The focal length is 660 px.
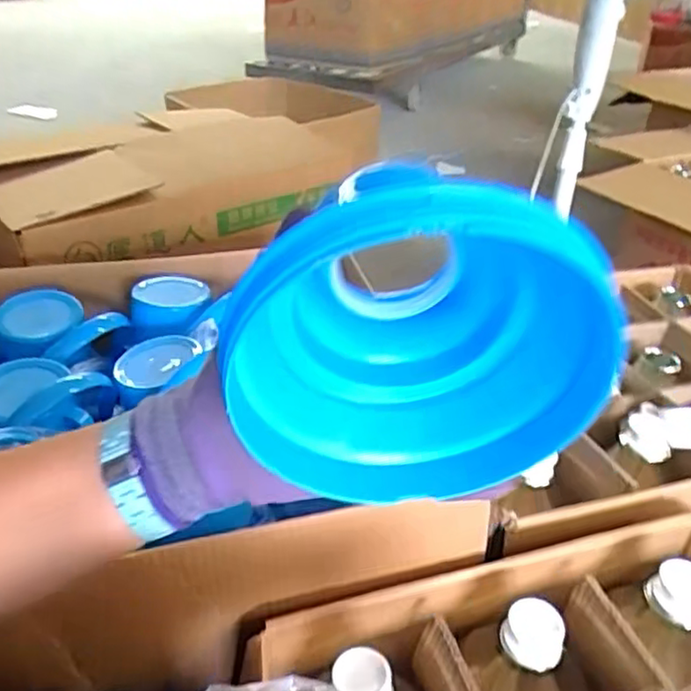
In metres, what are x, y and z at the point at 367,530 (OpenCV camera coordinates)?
(0.018, 0.152, 0.542)

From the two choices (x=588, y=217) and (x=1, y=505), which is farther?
(x=588, y=217)

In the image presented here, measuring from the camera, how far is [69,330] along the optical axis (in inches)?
32.55

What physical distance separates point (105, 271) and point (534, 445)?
2.627 ft

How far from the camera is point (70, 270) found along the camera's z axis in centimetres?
94.3

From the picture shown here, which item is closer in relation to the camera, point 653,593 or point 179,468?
point 179,468

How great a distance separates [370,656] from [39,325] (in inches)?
23.38

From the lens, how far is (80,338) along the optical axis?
82.2 centimetres

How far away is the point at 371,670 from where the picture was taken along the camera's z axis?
482 millimetres

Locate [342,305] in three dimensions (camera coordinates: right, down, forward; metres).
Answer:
(-0.001, -0.019, 0.313)

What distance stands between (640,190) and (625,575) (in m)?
1.144

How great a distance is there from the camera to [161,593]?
0.521 metres

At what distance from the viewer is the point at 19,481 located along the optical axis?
32.3cm

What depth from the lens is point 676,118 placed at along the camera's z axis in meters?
2.086

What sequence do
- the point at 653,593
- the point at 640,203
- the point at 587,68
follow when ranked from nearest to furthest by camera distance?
the point at 653,593, the point at 587,68, the point at 640,203

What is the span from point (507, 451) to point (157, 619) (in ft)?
1.189

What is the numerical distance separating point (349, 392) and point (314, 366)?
0.023 metres

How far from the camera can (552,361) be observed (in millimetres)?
288

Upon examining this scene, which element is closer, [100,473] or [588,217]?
[100,473]

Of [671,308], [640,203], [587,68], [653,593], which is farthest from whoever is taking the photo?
[640,203]

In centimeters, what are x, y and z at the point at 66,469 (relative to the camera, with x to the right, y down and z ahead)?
(-13.6, 6.0, 32.0)

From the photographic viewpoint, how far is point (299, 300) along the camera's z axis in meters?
0.293

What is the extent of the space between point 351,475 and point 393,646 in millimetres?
362
